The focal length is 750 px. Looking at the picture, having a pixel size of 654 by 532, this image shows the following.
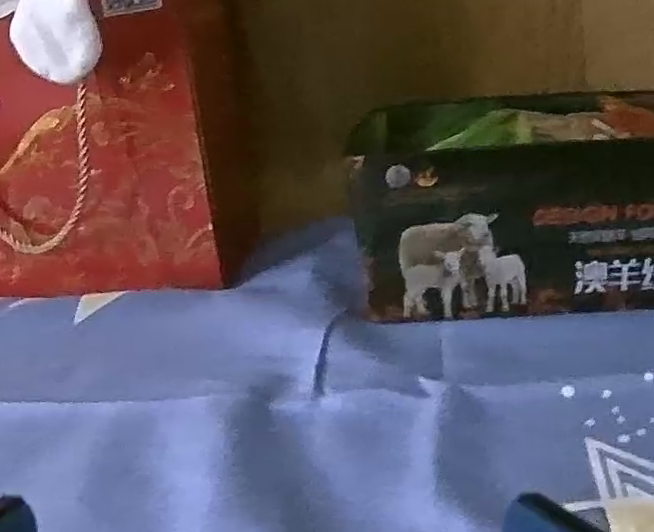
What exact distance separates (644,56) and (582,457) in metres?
0.342

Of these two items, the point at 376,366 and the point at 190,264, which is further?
the point at 190,264

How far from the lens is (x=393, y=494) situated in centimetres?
23.9

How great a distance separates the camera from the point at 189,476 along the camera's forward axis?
0.260m

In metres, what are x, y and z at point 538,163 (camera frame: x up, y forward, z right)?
(0.046, 0.316, 0.093)

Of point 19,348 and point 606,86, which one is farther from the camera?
point 606,86

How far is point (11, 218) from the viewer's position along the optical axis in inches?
16.62

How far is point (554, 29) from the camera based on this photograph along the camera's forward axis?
1.551 feet

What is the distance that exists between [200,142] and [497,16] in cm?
22.4

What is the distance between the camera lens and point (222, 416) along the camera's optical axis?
29.2 centimetres

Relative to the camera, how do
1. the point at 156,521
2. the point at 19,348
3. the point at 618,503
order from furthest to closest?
the point at 19,348 > the point at 156,521 > the point at 618,503

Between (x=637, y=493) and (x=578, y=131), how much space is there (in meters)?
0.207

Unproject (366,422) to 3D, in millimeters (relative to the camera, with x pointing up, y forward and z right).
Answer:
(-59, 278, 15)

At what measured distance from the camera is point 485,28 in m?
0.477

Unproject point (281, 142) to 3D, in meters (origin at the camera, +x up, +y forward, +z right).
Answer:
(0.086, 0.515, -0.031)

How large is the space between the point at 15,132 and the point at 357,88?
0.229 meters

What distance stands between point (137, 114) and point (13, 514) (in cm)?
30.8

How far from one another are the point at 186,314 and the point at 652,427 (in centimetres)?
23.7

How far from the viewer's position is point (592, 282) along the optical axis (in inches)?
13.05

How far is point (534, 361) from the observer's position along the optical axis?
302 millimetres

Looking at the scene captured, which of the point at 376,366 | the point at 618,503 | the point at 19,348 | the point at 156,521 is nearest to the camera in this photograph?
the point at 618,503

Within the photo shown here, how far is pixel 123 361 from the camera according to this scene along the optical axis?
347mm
